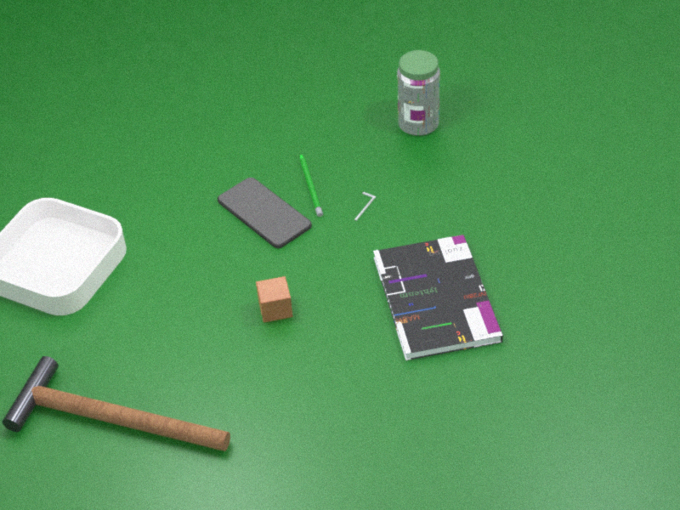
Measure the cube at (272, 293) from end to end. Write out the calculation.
Real size ≈ 5.7 cm
Opposite edges: (270, 279), (278, 319)
Size in pixels = √((278 − 270)² + (319 − 279)²) = 41 px
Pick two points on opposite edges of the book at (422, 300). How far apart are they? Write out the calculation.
Real size ≈ 13.8 cm
Opposite edges: (391, 311), (482, 282)
Size in pixels = √((482 − 391)² + (311 − 282)²) = 96 px
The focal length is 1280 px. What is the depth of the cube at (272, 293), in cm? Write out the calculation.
Distance = focal length × real size ÷ size in pixels = 1280 × 5.7 ÷ 41 = 178.0 cm
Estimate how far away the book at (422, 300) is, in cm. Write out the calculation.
Distance = focal length × real size ÷ size in pixels = 1280 × 13.8 ÷ 96 = 184.0 cm
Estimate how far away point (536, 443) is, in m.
1.632
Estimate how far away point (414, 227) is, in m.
1.911
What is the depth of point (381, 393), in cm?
169.8
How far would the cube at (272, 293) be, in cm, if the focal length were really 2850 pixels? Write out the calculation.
Distance = focal length × real size ÷ size in pixels = 2850 × 5.7 ÷ 41 = 396.2 cm
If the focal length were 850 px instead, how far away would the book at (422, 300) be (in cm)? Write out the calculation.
Distance = focal length × real size ÷ size in pixels = 850 × 13.8 ÷ 96 = 122.2 cm
